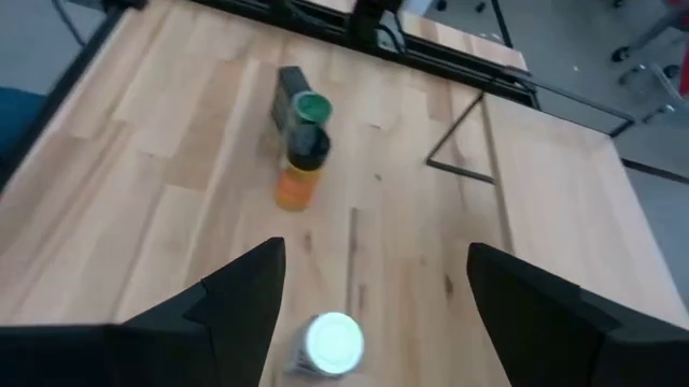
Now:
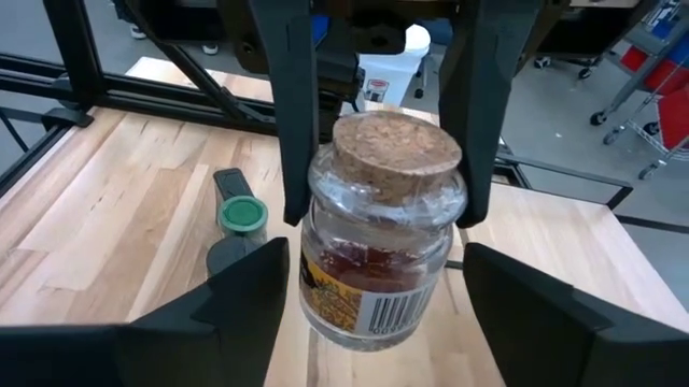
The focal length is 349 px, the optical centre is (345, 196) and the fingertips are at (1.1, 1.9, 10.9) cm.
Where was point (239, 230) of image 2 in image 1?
[311, 120]
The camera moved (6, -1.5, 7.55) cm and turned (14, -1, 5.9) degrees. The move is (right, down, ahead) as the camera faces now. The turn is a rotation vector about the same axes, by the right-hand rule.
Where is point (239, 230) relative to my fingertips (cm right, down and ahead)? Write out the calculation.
Match in image 1: (311, 120)
Lens distortion: small
Corrected for the turn = (311, 120) rotated by (-14, 1, -5.9) degrees = (315, 210)
Shift in x = 315 - 239 = 76 px
Pixels from centre = 315 - 345 = -30 px
Depth = (focal length · move right - pixels from centre · move ahead) / shift = (349 · 6 - (-30) · 7.55) / 76 = (2094 - (-226.5)) / 76 = 2320.5 / 76 = 30.5 cm
Right of the camera = (x - centre x) · depth / focal length = (239 - 345) · 30.5 / 349 = -9.3 cm
Down from the camera = (y - centre y) · depth / focal length = (230 - 196) · 30.5 / 349 = 3.0 cm
Offset = (right, down, depth) - fingertips = (-9.3, 3.0, 30.5) - (1.1, 1.9, 10.9) = (-10.4, 1.1, 19.6) cm
Between the fingers? no
